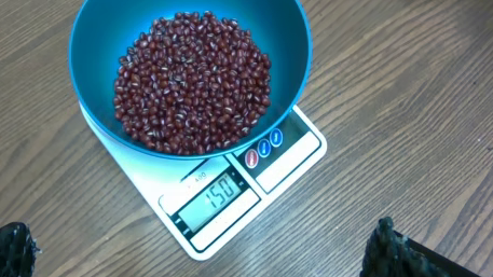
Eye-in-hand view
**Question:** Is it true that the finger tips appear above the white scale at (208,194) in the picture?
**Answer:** no

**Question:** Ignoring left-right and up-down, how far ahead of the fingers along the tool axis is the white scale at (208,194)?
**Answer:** 16.4 cm

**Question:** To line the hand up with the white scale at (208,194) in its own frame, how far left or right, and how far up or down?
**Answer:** 0.4 cm right / 11.2 cm down

